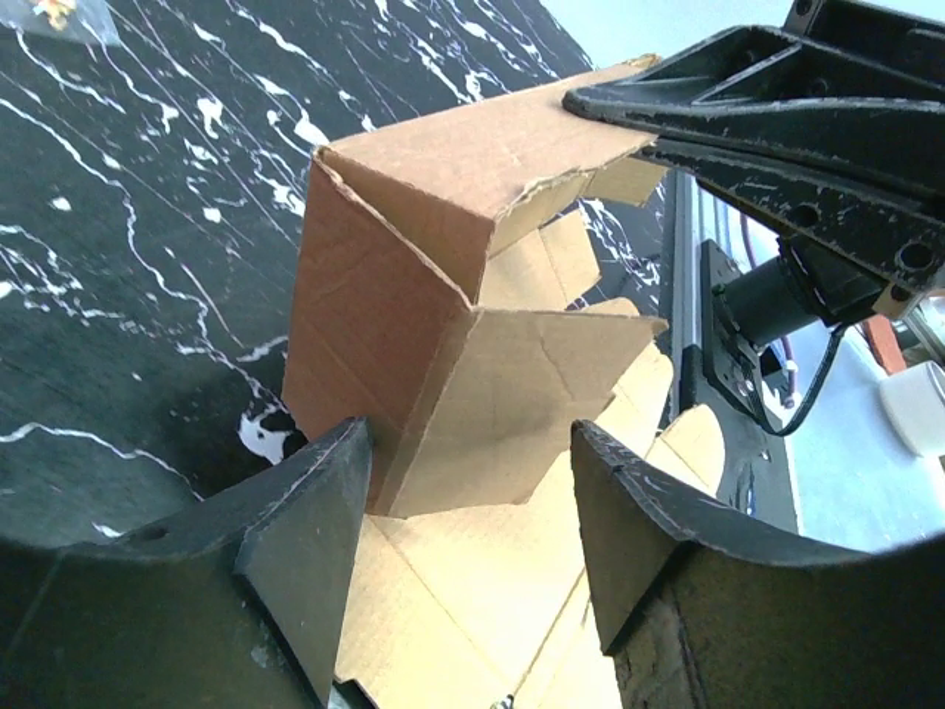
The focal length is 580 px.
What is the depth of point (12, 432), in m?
0.151
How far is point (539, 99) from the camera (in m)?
0.186
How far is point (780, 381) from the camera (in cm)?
52.4
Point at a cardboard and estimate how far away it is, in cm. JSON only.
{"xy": [470, 613], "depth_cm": 20.5}
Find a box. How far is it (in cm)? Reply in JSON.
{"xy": [434, 331], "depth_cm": 12.2}
